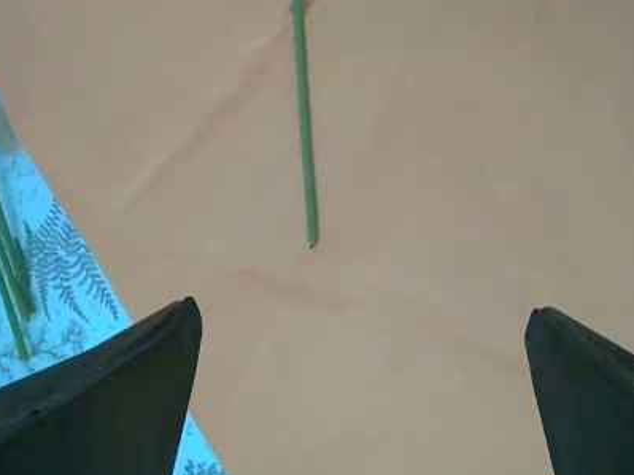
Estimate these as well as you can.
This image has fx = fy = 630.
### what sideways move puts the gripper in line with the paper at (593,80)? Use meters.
right 0.102

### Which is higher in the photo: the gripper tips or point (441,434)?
The gripper tips

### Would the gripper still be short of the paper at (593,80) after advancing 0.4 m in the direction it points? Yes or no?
No

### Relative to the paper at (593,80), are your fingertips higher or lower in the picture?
Lower

